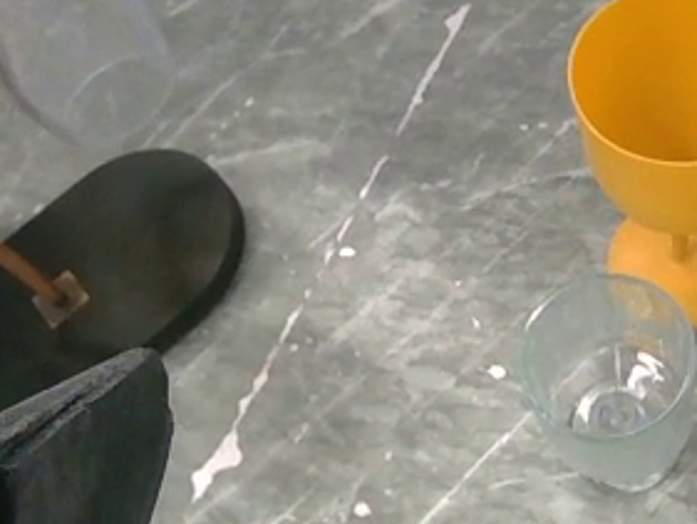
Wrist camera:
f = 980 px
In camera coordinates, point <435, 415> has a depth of 49 cm.
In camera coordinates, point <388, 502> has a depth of 48 cm.
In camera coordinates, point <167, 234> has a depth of 57 cm.
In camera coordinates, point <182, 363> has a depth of 55 cm.
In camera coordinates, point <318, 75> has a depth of 61 cm.
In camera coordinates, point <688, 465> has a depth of 44 cm.
